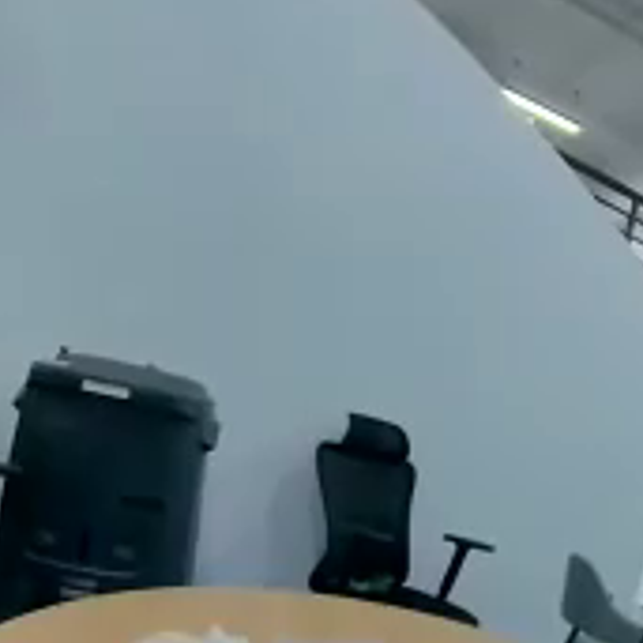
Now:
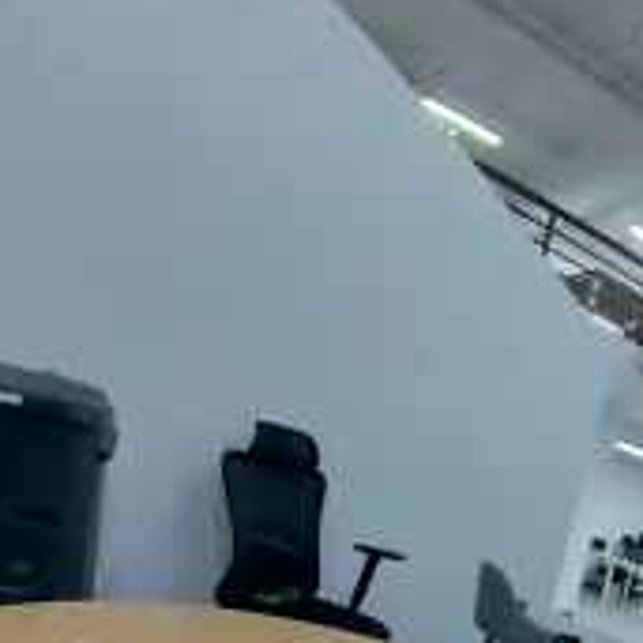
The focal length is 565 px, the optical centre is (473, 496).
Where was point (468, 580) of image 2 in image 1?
[556, 572]
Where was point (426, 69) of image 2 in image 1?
[502, 59]
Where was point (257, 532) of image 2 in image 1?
[350, 521]
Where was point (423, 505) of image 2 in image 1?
[513, 495]
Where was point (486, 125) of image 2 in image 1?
[564, 114]
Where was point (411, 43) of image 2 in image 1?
[486, 33]
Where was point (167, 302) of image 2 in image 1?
[262, 298]
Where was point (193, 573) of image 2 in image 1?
[289, 560]
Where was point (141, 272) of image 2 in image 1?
[236, 269]
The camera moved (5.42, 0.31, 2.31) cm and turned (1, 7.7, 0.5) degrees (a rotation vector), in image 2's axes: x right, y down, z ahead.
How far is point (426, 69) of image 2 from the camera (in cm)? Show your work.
Same point in image 1: (502, 59)
Lens distortion: too large to triangulate
Estimated depth ≈ 416.0 cm
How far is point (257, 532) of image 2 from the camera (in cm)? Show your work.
Same point in image 1: (350, 521)
Lens distortion: too large to triangulate
Estimated depth ≈ 205.4 cm
